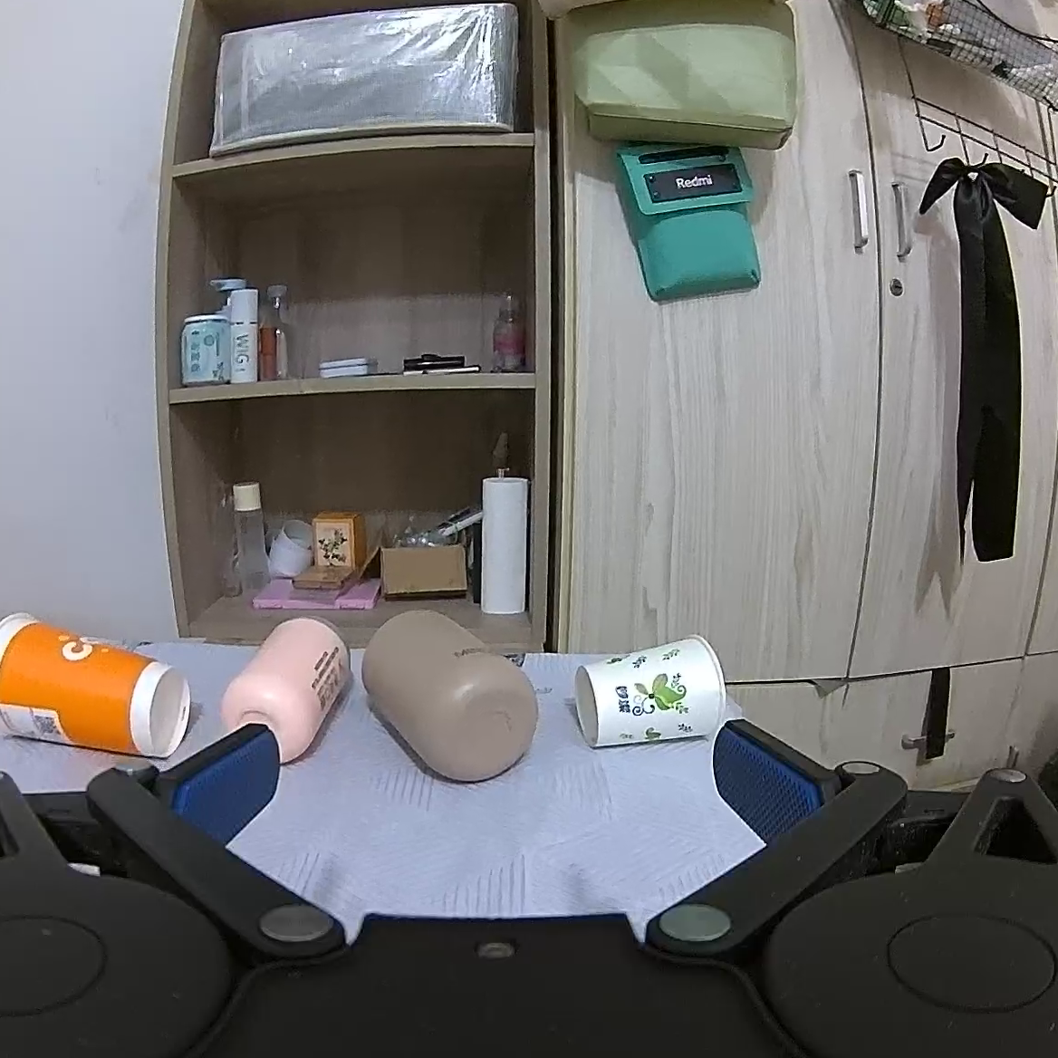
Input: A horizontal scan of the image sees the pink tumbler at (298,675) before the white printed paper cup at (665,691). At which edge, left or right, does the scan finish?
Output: right
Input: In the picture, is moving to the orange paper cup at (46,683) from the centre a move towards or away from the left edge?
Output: towards
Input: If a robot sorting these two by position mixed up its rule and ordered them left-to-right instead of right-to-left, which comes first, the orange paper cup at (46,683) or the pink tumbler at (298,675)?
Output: the orange paper cup
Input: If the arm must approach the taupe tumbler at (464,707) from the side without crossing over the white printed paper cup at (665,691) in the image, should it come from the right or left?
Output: left
